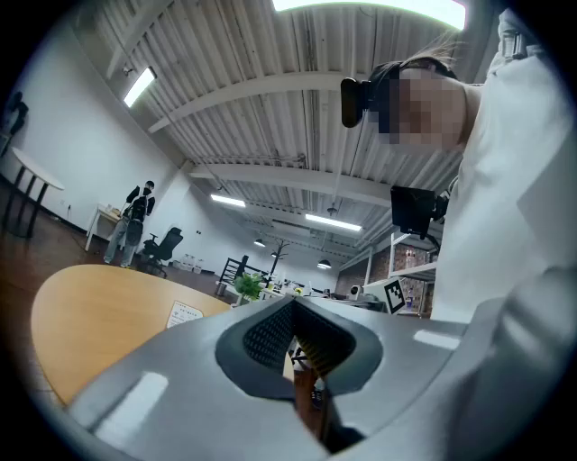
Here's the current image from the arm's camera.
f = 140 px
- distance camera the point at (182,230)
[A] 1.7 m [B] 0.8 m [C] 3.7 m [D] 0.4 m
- [C] 3.7 m
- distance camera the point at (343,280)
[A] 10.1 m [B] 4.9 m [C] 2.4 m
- [B] 4.9 m
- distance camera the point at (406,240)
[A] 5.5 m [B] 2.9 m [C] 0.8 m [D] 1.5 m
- [D] 1.5 m
